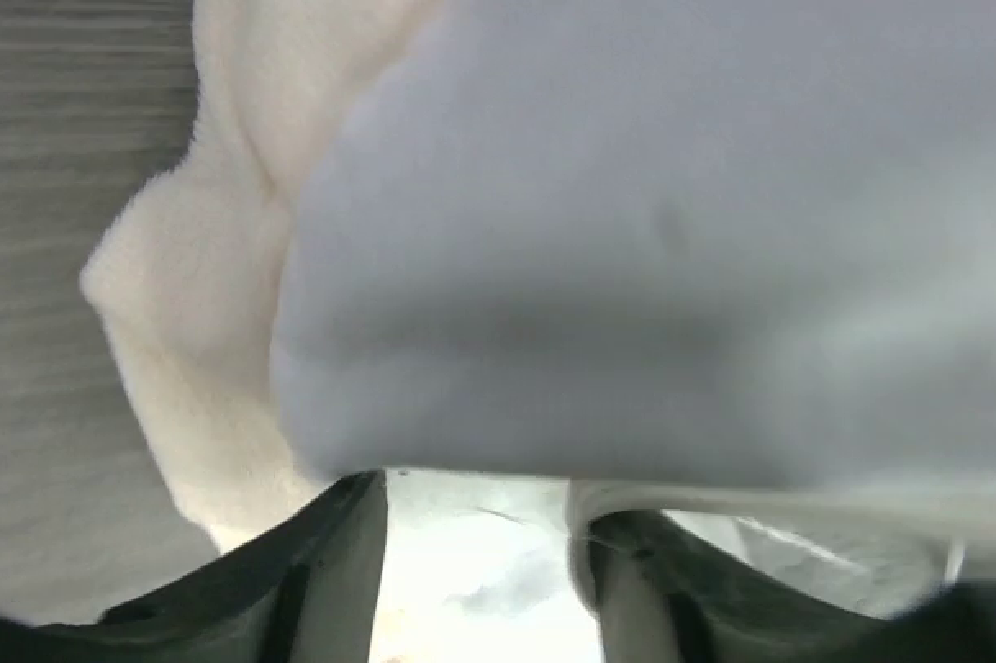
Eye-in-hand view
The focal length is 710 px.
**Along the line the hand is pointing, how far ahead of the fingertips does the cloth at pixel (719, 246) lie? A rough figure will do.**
The forward distance from the fingertips along the approach axis to the cloth at pixel (719, 246) is 5cm.

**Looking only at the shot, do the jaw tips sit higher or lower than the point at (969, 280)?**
The jaw tips are lower in the shot.

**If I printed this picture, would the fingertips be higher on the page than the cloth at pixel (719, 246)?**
No.

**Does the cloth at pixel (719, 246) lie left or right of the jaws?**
Measured against the claw, the cloth at pixel (719, 246) lies right.

